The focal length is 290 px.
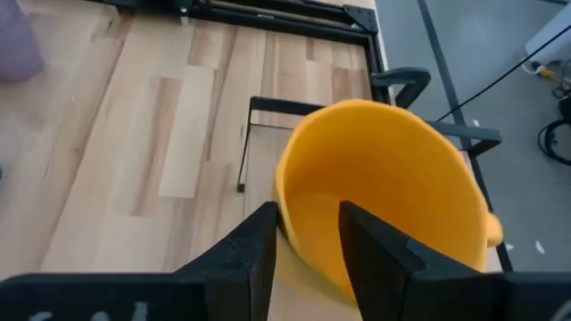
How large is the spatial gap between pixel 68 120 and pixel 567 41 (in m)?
2.980

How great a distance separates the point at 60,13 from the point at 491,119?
217.0 centimetres

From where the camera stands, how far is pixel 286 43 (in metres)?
0.492

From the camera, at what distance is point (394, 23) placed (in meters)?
2.107

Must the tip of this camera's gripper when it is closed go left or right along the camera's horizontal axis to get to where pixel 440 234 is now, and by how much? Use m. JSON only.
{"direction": "right", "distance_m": 0.061}

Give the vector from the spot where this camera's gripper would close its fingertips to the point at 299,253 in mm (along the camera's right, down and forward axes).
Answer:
(-5, 12, -11)

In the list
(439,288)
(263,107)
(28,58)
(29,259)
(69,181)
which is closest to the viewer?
(439,288)

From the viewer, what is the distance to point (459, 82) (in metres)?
1.948

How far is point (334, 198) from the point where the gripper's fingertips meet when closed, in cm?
7.3

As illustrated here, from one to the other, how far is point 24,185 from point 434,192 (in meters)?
0.400

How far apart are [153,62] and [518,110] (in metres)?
2.321

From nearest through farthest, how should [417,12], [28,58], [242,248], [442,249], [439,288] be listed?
[439,288], [242,248], [442,249], [28,58], [417,12]

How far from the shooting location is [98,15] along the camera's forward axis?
0.443 metres

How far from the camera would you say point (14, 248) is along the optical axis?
11.39 inches

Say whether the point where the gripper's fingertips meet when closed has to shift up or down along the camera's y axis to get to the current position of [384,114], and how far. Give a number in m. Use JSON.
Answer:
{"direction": "up", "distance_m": 0.041}

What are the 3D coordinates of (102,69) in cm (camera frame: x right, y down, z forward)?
(-25.3, -13.1, 40.1)

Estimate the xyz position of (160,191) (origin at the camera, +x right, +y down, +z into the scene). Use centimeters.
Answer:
(-14.5, 3.4, 34.2)

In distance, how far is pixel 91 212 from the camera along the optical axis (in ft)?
1.041

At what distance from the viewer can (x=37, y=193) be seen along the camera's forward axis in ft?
1.035

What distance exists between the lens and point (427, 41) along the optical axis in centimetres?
208.9

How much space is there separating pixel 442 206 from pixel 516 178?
76.76 inches

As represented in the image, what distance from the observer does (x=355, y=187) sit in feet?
0.561

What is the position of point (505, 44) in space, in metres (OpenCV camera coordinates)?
(1.755, -0.934, 2.260)

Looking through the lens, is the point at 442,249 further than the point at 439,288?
Yes

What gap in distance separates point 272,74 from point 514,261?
1.593 m

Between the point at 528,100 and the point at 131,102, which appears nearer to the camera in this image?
the point at 131,102

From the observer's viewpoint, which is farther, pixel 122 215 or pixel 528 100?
pixel 528 100
